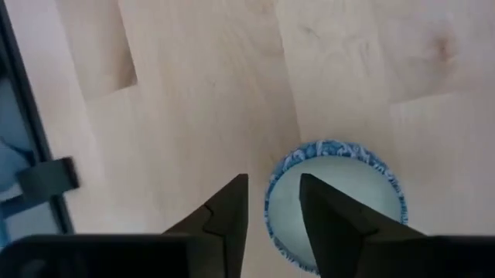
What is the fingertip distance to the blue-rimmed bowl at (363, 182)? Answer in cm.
Approx. 4.1 cm
